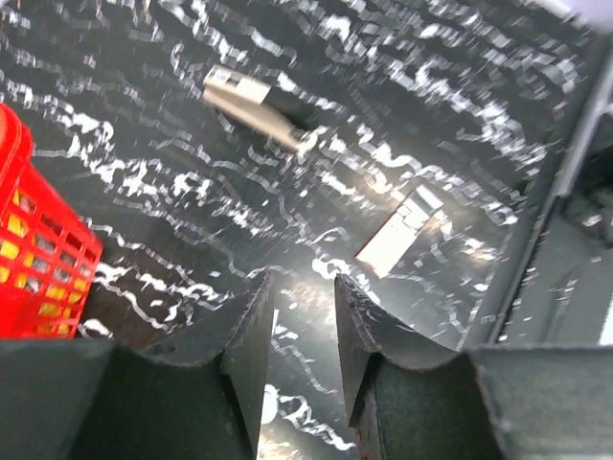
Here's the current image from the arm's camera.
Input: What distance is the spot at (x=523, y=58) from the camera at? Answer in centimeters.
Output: 56.7 cm.
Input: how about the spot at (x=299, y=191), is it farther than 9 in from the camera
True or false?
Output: True.
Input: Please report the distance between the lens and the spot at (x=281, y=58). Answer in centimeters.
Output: 50.2 cm.
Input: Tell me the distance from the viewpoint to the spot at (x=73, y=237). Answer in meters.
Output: 0.323 m.
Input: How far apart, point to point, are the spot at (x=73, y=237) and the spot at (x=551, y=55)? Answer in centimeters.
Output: 69.8 cm.
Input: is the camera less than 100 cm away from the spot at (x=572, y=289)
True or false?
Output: True.
